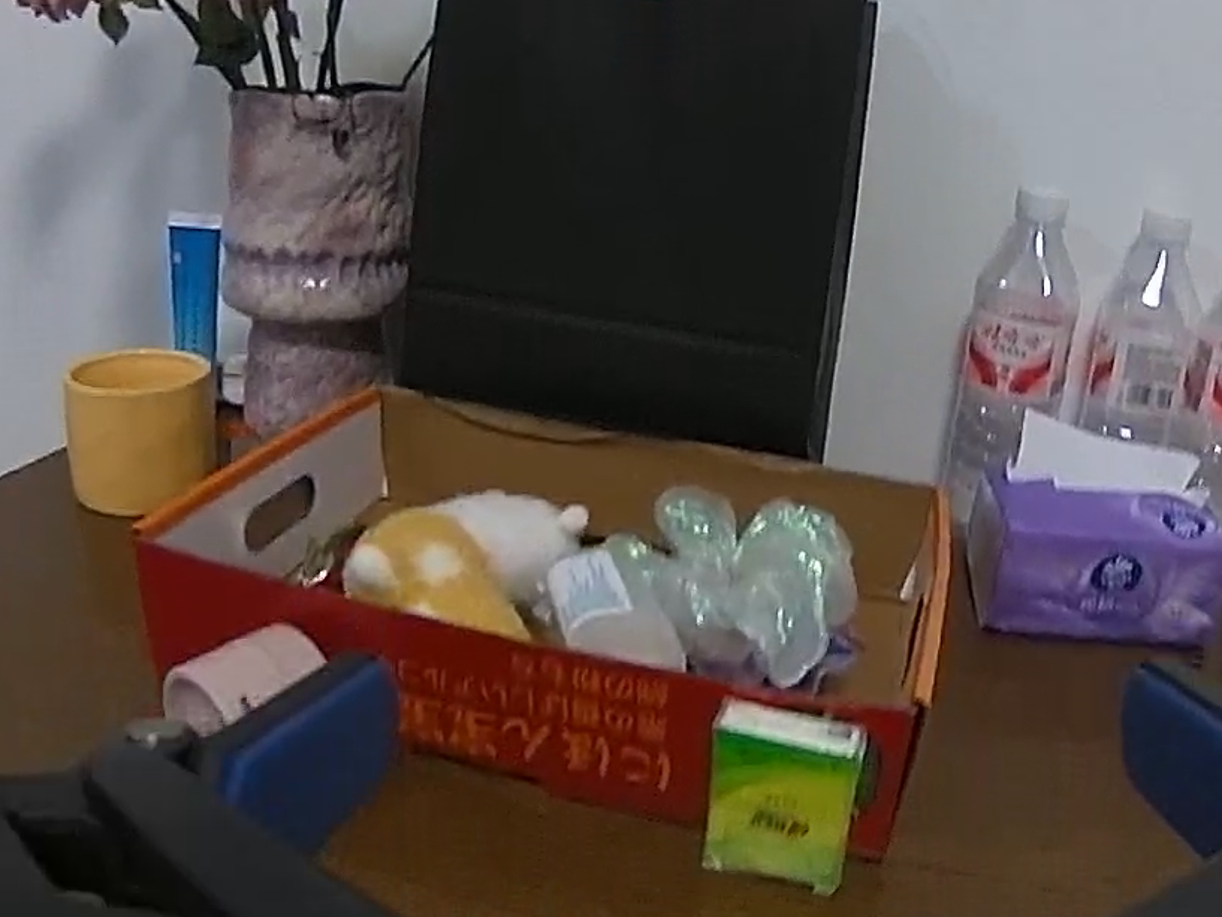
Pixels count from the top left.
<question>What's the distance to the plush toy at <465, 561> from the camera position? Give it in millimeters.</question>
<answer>The camera is 454 mm from the plush toy at <465, 561>.</answer>
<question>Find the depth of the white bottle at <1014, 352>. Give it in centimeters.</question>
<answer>It's about 65.8 cm away.</answer>
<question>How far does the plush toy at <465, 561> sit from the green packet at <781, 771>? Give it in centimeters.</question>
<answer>Around 17.1 cm.</answer>
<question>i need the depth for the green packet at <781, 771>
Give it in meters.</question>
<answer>Estimated at 0.361 m.</answer>
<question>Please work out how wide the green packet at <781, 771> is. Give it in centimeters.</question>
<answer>I'd say 5.0 cm.</answer>
